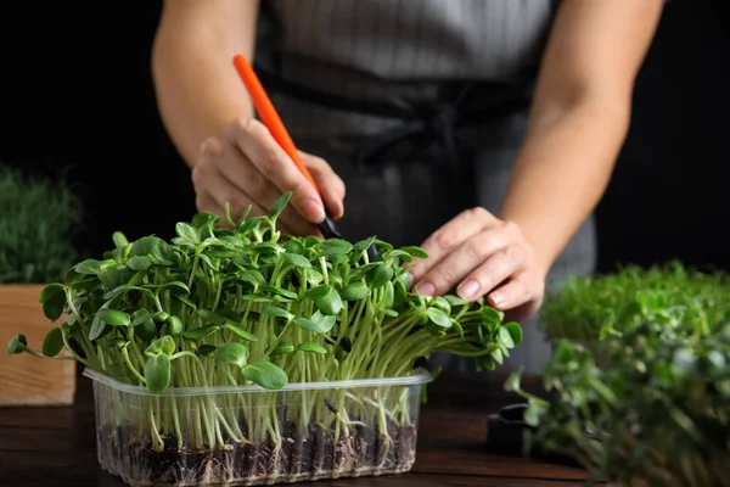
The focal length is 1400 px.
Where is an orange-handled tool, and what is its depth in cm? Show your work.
Pixel: (282, 138)
Edge pixels: (236, 55), (370, 259)
Span in the image = √((370 - 236)² + (259 - 55)²) = 244 px
Actual span ≈ 15.5 cm
Depth = focal length × actual span / span in the image = 1400 × 15.5 / 244 = 88.9 cm
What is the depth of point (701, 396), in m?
0.558
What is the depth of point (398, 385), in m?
0.752
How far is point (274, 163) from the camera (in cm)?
88.1
